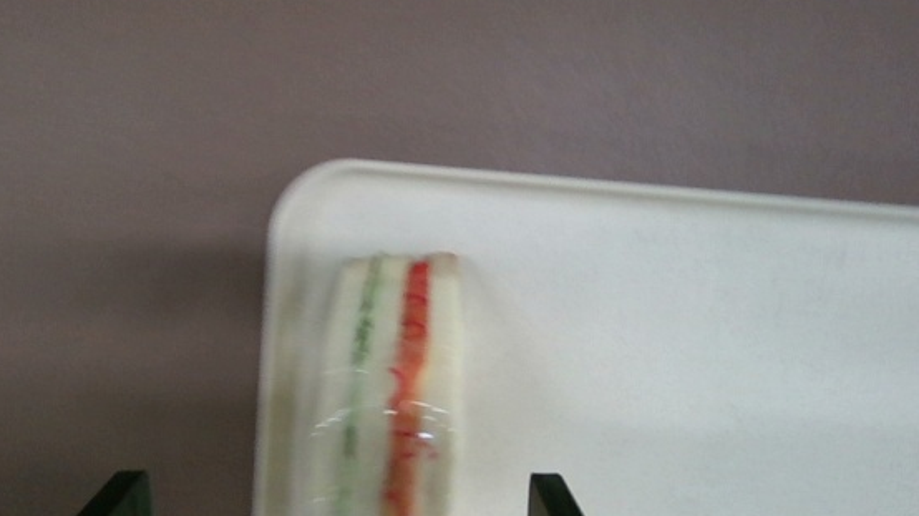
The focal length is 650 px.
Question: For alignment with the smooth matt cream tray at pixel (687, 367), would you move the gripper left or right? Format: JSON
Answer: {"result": "right"}

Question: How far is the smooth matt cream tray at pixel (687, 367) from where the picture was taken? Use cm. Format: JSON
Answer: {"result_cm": 27.3}

